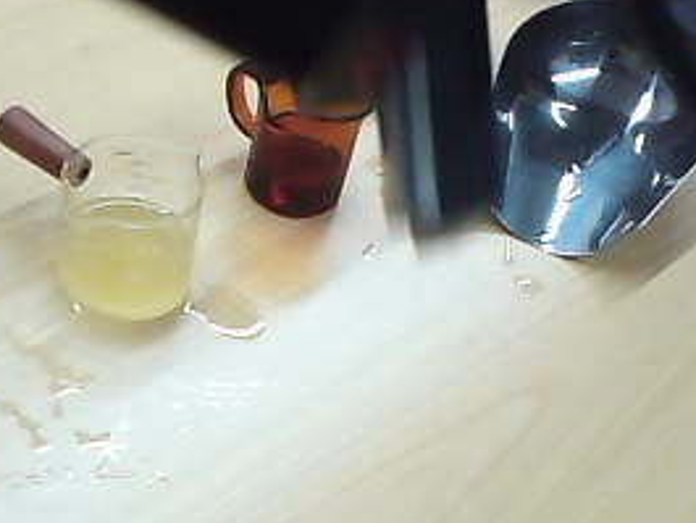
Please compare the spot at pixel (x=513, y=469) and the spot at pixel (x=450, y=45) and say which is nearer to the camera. Comparing the spot at pixel (x=513, y=469) with the spot at pixel (x=450, y=45), the nearer to the camera is the spot at pixel (x=450, y=45).
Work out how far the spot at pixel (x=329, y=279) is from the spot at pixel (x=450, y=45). The distance from the spot at pixel (x=329, y=279) to the spot at pixel (x=450, y=45) is 0.388m.
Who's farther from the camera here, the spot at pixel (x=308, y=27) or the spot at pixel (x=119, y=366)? Of the spot at pixel (x=308, y=27) and the spot at pixel (x=119, y=366), the one farther from the camera is the spot at pixel (x=119, y=366).
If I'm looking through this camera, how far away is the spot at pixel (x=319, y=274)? The distance between the lens and the spot at pixel (x=319, y=274) is 0.562m.
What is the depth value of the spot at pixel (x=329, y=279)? Looking through the camera, the spot at pixel (x=329, y=279) is about 0.562m away.
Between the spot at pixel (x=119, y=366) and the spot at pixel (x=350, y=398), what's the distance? The direct distance between the spot at pixel (x=119, y=366) and the spot at pixel (x=350, y=398) works out to 0.099m.
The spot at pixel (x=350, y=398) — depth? In camera coordinates, the spot at pixel (x=350, y=398) has a depth of 0.510m.
